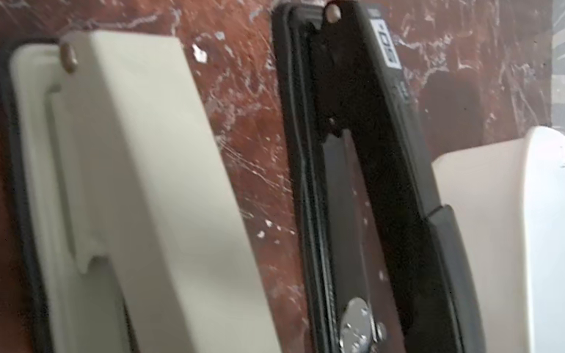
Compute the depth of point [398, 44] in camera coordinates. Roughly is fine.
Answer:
Somewhere near 30 cm.
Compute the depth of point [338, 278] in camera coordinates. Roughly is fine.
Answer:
Somewhere near 21 cm.
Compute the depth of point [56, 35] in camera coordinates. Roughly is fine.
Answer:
Somewhere near 13 cm.
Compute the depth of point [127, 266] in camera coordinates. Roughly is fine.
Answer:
Somewhere near 10 cm.
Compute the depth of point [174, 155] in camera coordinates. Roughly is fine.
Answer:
Somewhere near 10 cm.
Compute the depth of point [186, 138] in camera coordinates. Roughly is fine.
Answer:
Somewhere near 11 cm.
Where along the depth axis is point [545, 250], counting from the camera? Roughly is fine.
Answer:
Maybe 38 cm.
